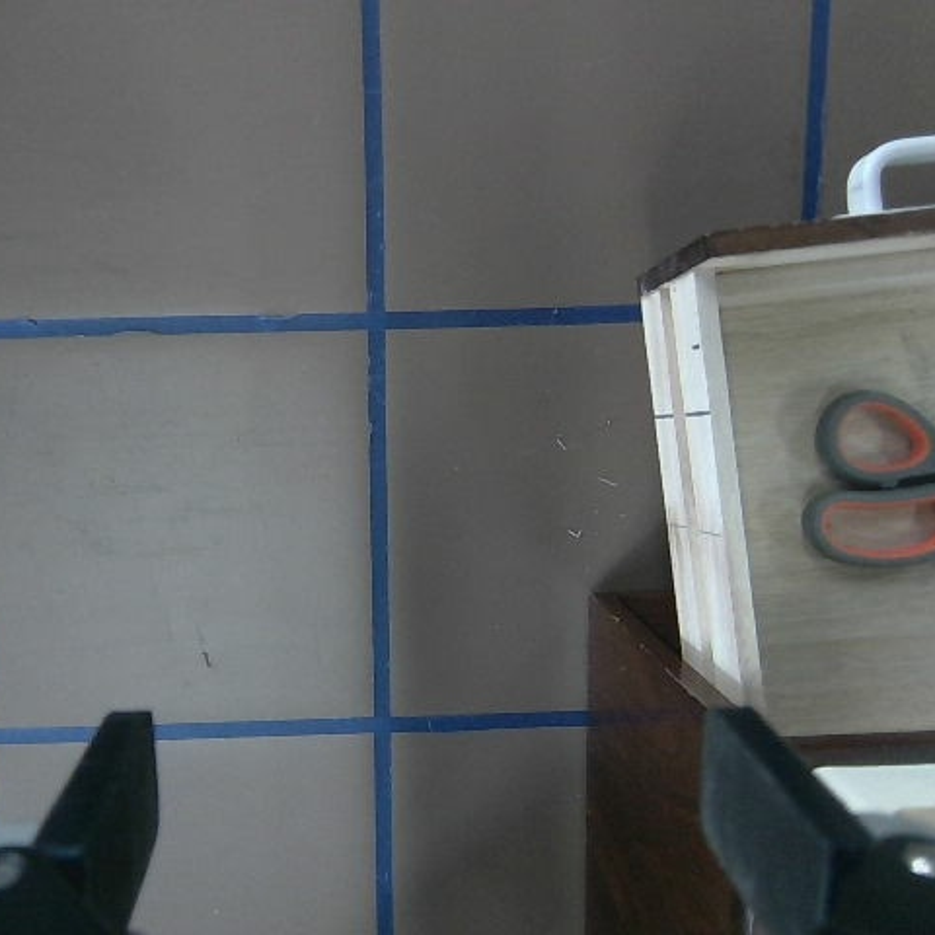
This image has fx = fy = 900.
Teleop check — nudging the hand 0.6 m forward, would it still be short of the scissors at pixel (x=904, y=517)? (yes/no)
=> no
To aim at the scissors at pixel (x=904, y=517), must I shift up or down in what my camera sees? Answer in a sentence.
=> I'd say up.
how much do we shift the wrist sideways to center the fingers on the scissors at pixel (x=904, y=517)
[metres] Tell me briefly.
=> Estimate: 0.230 m right.
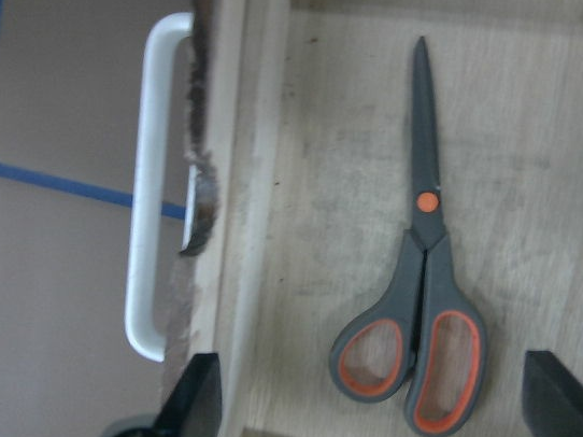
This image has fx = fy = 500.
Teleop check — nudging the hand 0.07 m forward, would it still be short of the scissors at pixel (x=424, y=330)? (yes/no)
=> yes
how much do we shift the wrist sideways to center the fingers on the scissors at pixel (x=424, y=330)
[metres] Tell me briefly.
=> Estimate: 0.034 m right.
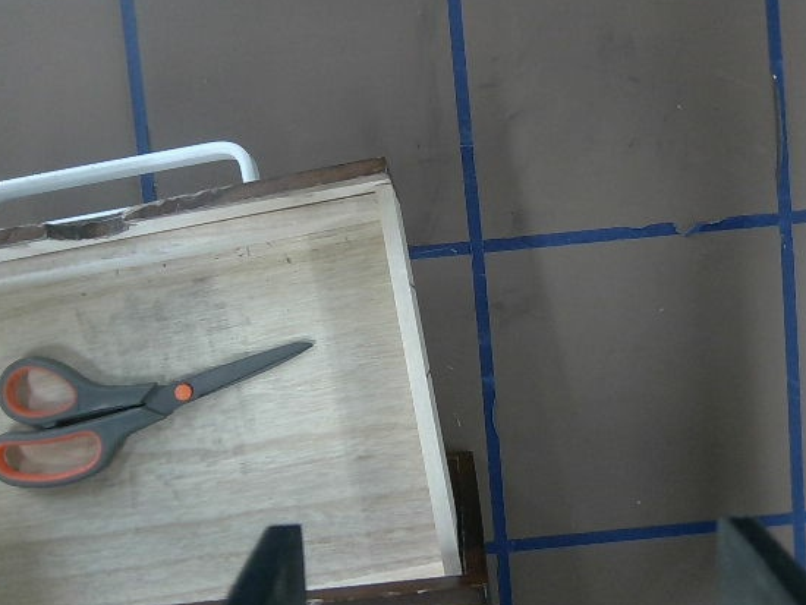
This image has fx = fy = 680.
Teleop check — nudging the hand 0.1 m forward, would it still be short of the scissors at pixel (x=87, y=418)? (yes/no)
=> yes
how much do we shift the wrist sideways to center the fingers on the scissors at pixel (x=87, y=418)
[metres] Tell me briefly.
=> Estimate: 0.233 m left.
